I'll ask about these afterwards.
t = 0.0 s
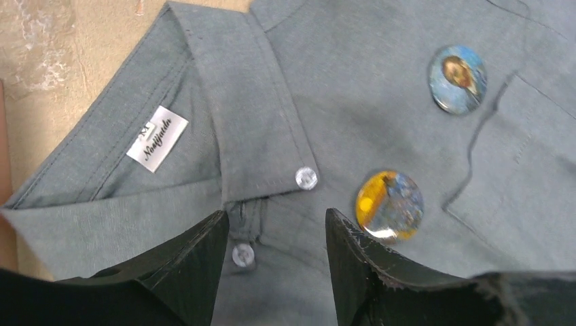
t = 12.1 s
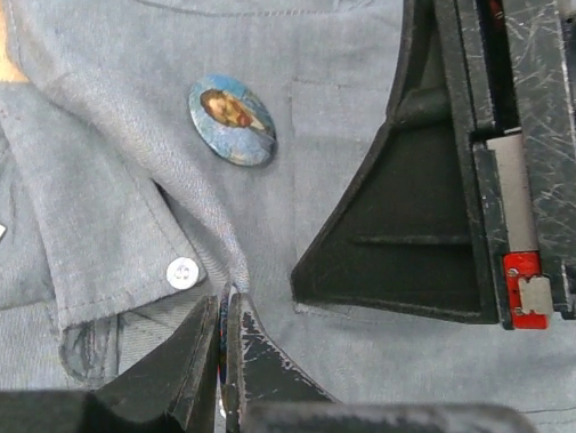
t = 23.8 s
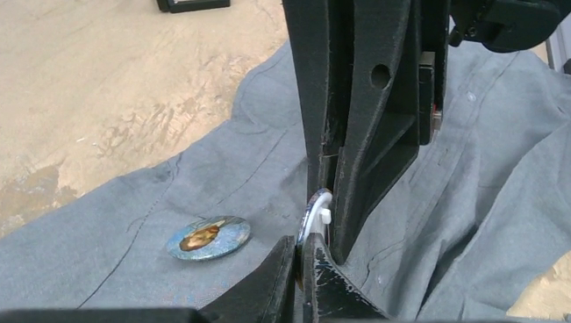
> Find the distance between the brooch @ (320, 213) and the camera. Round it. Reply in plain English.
I'd estimate 16 centimeters.
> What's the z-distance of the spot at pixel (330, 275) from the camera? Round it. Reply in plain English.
Looks like 10 centimeters.
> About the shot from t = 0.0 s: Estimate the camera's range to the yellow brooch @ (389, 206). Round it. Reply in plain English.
About 17 centimeters from the camera.
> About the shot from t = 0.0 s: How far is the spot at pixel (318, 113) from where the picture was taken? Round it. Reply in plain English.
Its depth is about 17 centimeters.
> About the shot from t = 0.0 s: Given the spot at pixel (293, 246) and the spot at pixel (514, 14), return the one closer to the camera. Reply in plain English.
Closer: the spot at pixel (293, 246)
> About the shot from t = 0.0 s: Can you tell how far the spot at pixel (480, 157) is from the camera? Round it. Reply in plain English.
Roughly 19 centimeters.
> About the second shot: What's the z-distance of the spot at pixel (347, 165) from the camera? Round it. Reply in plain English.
Looks like 22 centimeters.
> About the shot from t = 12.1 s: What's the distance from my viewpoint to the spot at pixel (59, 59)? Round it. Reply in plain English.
Maybe 19 centimeters.
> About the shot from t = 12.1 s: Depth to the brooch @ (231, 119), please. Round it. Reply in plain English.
Approximately 21 centimeters.
